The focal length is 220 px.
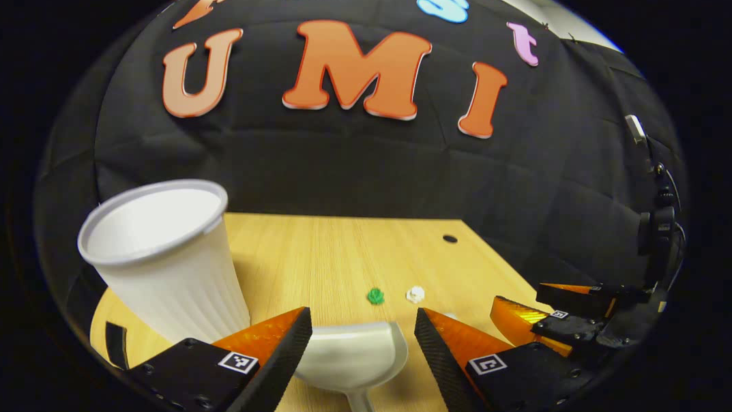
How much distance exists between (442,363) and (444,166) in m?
0.602

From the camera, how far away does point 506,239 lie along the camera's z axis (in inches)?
32.39

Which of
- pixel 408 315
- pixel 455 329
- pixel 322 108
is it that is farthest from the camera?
pixel 322 108

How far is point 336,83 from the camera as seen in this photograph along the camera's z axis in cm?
42.9

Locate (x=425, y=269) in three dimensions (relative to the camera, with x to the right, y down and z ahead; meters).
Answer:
(0.134, 0.160, 0.459)

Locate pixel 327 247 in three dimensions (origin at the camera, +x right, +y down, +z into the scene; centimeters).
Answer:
(-8.9, 10.9, 48.5)

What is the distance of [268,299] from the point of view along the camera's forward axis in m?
0.313

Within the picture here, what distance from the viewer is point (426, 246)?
551mm

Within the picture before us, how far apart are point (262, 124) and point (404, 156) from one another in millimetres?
378

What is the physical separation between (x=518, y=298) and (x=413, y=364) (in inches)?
13.01

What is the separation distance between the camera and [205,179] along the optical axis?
0.492 metres

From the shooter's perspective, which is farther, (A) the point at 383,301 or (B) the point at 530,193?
(B) the point at 530,193

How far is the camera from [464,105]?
0.502 m

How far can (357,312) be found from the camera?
12.79 inches

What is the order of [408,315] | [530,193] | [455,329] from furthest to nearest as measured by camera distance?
[530,193] > [408,315] > [455,329]

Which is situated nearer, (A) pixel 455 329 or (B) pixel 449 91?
(A) pixel 455 329

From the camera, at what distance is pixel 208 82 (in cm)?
34.3

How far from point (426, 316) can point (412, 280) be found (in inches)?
12.43

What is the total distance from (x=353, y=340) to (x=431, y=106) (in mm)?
599

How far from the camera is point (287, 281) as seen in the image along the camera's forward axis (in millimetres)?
361

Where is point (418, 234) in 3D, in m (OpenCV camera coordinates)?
(0.151, 0.091, 0.607)

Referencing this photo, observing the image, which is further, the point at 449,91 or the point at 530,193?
the point at 530,193

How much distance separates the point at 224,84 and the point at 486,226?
1012 millimetres
